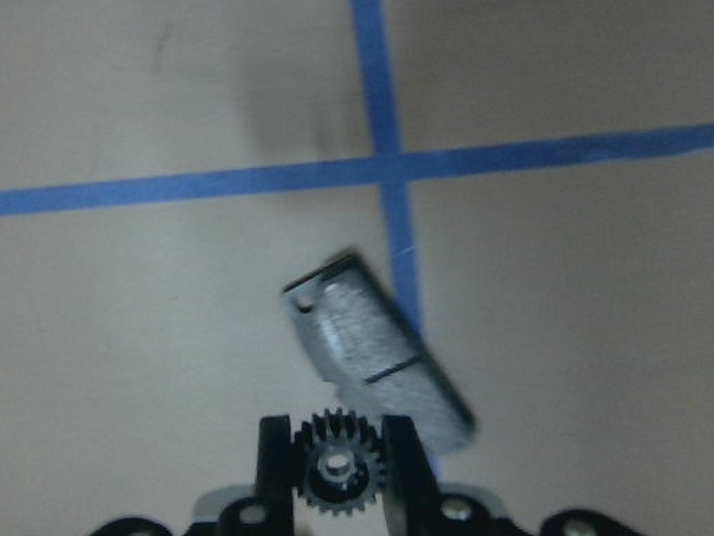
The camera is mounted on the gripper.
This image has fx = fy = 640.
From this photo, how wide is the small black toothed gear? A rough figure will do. 0.02 m.
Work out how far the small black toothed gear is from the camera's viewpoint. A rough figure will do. 0.14 m.
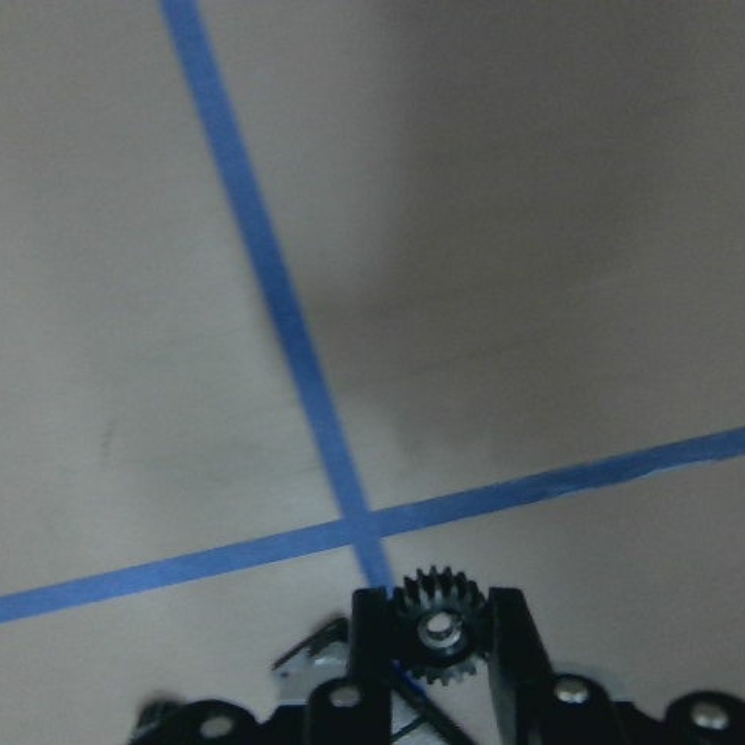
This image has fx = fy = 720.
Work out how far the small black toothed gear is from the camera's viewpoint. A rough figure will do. 0.15 m.
